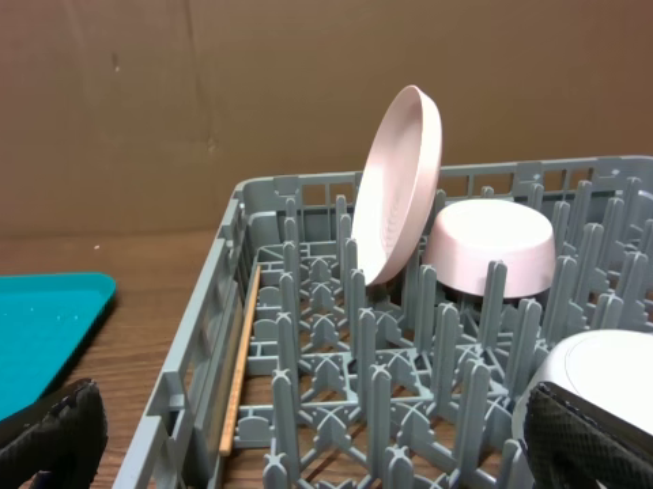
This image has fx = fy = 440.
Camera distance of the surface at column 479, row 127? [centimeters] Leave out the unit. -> 58.2
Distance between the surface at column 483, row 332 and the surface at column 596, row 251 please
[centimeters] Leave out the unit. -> 14.3
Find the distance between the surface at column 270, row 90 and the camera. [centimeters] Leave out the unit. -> 55.6
